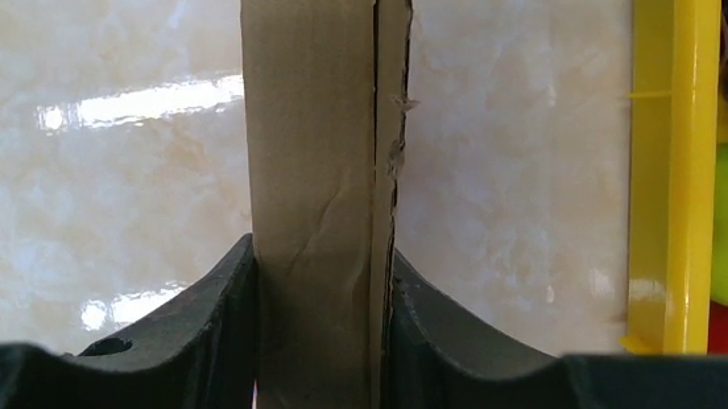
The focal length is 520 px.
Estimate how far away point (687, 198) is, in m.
0.203
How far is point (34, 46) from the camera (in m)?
0.253
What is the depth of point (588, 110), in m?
0.262
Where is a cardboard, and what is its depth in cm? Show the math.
Position in the image: (326, 31)
Endpoints: (251, 189), (394, 186)
Size in pixels = √((394 − 251)² + (189 − 186)²) = 143 px
True size ≈ 3.3 cm
Depth = focal length × true size ÷ size in pixels = 520 × 3.3 ÷ 143 = 12.0 cm
